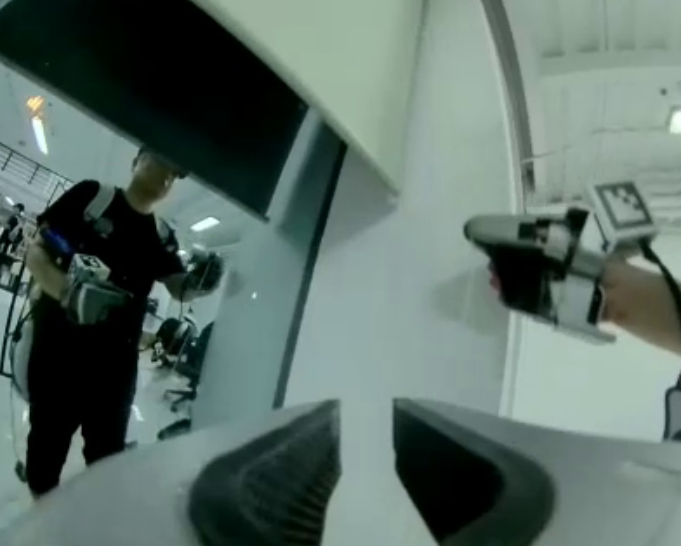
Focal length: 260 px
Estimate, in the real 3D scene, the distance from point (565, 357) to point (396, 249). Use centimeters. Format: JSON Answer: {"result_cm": 227.9}
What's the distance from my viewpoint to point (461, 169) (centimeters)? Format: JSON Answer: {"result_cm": 38.9}
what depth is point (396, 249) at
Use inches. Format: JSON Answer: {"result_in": 16.3}
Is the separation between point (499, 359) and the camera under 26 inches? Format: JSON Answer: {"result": true}
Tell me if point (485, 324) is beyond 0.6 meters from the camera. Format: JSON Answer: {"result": false}
